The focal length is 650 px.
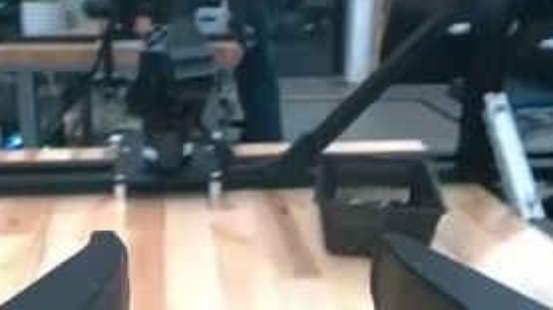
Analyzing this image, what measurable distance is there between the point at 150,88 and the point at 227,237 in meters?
0.200

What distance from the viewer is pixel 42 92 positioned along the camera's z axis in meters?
2.155

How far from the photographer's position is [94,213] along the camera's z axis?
0.671m

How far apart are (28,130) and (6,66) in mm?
251

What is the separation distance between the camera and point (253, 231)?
2.095 ft

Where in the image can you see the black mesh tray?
(378,201)

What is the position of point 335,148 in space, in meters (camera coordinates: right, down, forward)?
(0.075, -0.009, 0.879)

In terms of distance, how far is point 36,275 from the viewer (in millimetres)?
534

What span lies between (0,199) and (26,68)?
52.02 inches

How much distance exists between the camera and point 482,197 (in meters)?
0.744

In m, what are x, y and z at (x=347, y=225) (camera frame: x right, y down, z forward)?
(0.060, 0.062, 0.577)

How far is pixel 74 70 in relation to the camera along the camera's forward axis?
6.657 feet

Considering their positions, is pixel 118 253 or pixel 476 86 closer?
pixel 118 253

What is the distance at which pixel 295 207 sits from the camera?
27.64 inches

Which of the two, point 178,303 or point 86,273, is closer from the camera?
point 86,273

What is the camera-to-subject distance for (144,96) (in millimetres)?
716

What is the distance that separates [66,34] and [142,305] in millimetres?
1744

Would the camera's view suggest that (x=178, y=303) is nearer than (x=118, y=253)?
No
